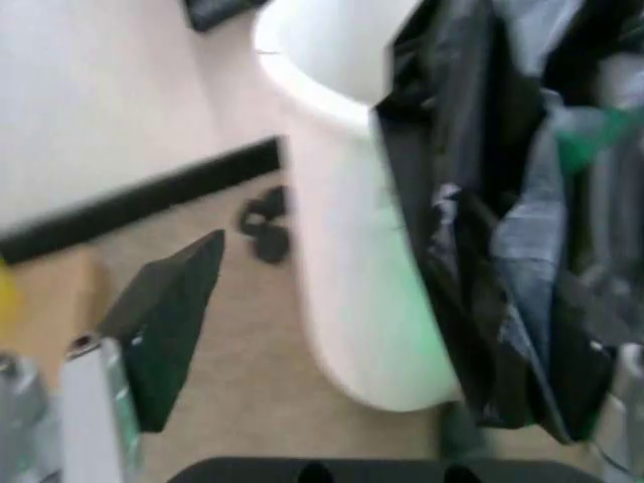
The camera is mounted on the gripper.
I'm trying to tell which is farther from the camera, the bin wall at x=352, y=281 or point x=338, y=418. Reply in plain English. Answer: Between the bin wall at x=352, y=281 and point x=338, y=418, the one lying at greater depth is point x=338, y=418.
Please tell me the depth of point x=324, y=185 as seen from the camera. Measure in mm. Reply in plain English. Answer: The scene depth at point x=324, y=185 is 212 millimetres.
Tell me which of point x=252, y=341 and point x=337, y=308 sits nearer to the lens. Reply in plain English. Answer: Depth-wise, of point x=252, y=341 and point x=337, y=308, the nearer is point x=337, y=308.
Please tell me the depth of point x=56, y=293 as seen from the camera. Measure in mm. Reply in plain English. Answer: The depth of point x=56, y=293 is 362 millimetres.
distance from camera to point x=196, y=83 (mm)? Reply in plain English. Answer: From the viewpoint of this photo, point x=196, y=83 is 469 millimetres away.
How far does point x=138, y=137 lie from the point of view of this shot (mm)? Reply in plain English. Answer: The camera's distance to point x=138, y=137 comes out to 468 millimetres.
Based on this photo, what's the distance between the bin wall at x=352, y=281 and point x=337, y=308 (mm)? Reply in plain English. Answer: A straight line from the bin wall at x=352, y=281 to point x=337, y=308 would be 31 millimetres long.
